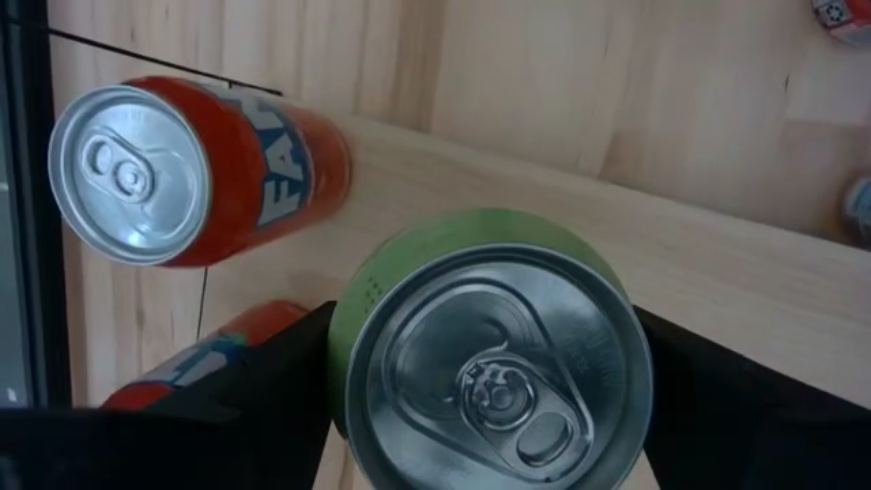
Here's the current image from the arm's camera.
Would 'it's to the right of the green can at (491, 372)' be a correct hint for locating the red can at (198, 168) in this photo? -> No
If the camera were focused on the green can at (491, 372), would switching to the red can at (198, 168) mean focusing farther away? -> Yes
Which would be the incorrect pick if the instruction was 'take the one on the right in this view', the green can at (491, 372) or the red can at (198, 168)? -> The red can
